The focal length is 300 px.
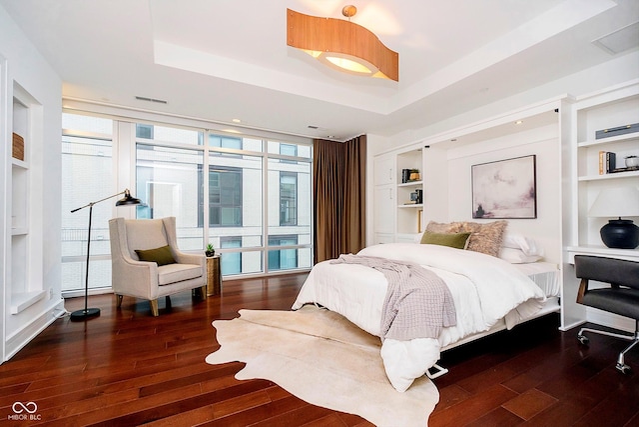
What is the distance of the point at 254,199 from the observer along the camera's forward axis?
17.0 feet

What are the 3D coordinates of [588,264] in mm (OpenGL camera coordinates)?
(2082, -394, -2289)

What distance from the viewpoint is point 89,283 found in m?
3.98

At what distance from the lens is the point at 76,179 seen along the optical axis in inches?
155

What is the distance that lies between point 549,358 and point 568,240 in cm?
120

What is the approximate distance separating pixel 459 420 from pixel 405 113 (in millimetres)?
3697

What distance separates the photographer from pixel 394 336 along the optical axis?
71.5 inches

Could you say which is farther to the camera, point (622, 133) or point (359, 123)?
point (359, 123)

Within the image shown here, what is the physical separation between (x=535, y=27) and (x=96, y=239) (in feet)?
17.9

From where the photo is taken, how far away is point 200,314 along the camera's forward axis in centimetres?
316

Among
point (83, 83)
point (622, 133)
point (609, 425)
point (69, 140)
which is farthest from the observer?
point (69, 140)

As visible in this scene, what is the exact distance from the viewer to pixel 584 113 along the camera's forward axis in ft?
9.44

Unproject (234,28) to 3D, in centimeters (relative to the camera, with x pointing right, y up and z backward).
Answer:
(-78, 169, -271)

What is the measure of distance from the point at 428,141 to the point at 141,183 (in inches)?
165

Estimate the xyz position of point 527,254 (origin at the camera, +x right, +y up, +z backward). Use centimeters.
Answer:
(219, -43, -311)

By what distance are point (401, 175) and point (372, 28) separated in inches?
98.3

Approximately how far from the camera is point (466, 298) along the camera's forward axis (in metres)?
2.05

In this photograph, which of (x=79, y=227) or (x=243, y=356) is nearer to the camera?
(x=243, y=356)

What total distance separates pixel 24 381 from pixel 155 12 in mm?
2860

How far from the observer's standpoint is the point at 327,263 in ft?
9.76

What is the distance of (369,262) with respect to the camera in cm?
269

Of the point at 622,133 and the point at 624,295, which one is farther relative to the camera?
the point at 622,133

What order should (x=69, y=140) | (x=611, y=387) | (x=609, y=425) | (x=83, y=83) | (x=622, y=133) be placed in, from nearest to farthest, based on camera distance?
(x=609, y=425)
(x=611, y=387)
(x=622, y=133)
(x=83, y=83)
(x=69, y=140)
